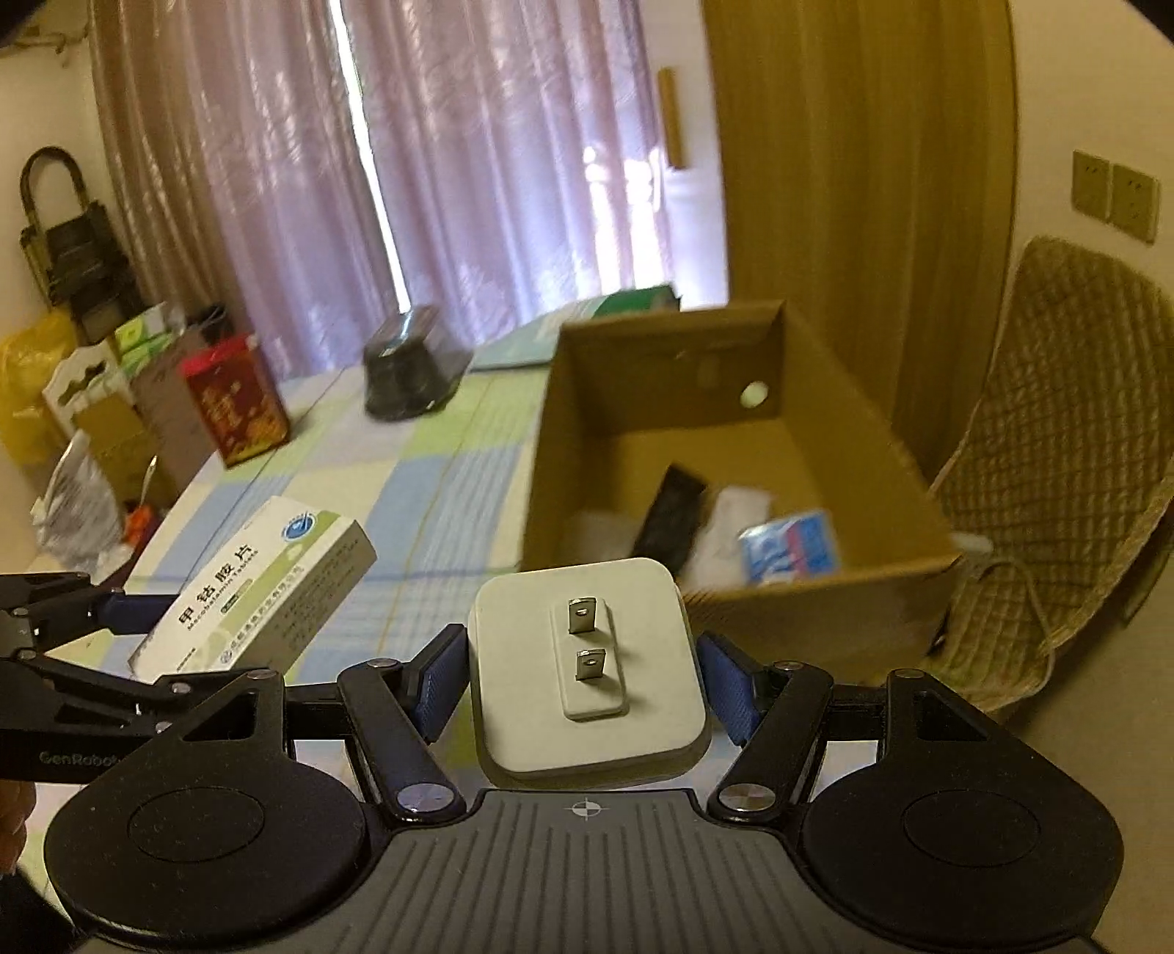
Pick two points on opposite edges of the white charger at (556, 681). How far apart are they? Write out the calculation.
Real span: about 5.0 cm
Endpoints: (473, 692), (695, 663)
Span in the image = sqrt((695 - 473)^2 + (692 - 663)^2) = 224 px
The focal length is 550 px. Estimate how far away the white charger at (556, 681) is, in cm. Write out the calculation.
Distance = focal length * real span / span in the image = 550 * 5.0 / 224 = 12.3 cm
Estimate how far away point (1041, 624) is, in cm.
53.7
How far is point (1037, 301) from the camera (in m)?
0.53
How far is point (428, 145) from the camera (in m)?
1.26
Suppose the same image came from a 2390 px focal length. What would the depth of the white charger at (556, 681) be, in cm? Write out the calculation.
Distance = focal length * real span / span in the image = 2390 * 5.0 / 224 = 53.3 cm
